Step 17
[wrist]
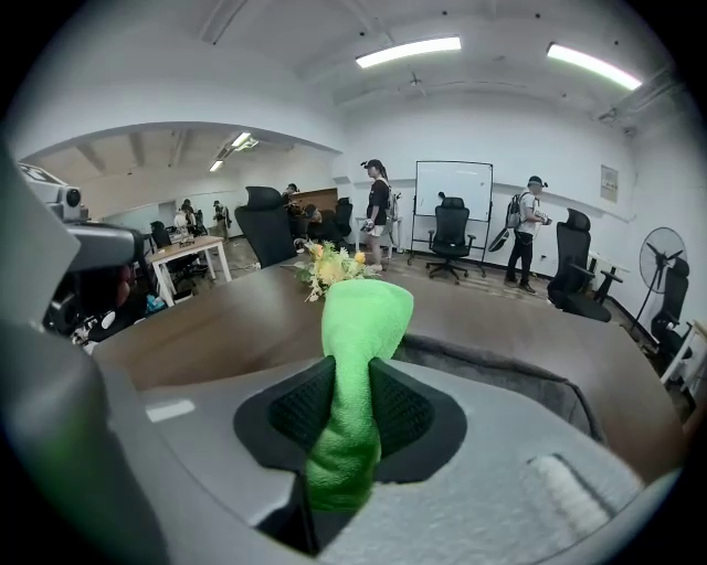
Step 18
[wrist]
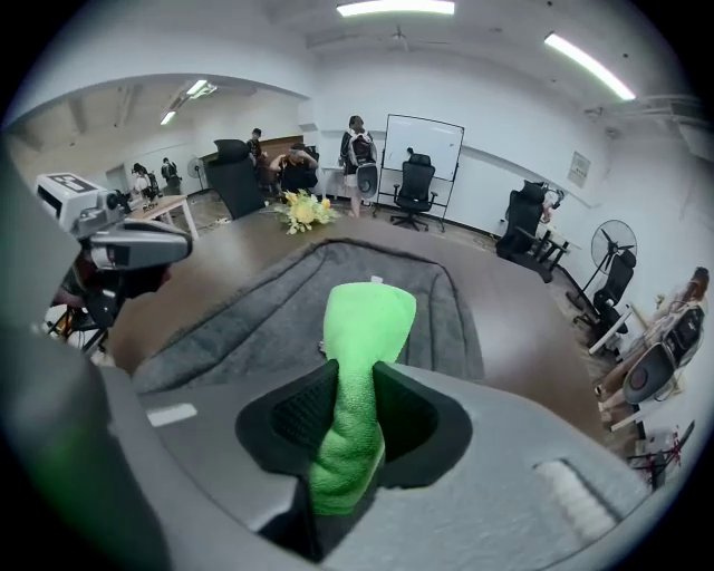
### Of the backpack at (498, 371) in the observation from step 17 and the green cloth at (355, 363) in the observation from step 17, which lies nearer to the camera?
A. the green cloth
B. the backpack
A. the green cloth

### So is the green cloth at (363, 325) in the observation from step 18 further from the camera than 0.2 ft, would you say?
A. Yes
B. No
A. Yes

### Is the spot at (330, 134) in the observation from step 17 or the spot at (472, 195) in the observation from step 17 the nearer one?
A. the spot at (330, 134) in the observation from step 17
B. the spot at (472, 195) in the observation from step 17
B. the spot at (472, 195) in the observation from step 17

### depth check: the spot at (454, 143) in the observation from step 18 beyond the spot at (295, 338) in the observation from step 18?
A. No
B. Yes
B. Yes

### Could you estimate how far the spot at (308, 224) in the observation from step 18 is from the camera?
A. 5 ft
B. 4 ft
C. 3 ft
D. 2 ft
D. 2 ft

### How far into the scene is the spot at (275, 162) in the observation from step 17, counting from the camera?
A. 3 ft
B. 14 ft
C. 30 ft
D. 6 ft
B. 14 ft

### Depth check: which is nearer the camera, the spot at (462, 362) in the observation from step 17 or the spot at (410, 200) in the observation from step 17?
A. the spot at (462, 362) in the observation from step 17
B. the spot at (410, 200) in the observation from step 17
A. the spot at (462, 362) in the observation from step 17

